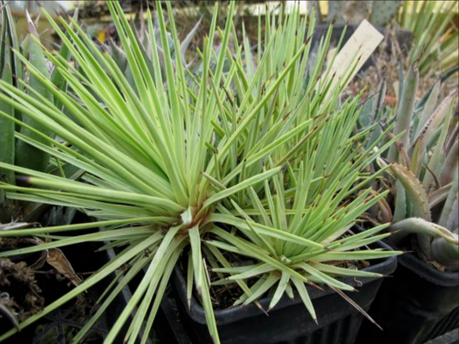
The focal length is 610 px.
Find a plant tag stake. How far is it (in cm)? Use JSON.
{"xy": [355, 53], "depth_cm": 42.3}
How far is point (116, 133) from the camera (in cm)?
30.7
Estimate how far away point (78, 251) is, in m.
0.37
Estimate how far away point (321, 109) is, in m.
0.36
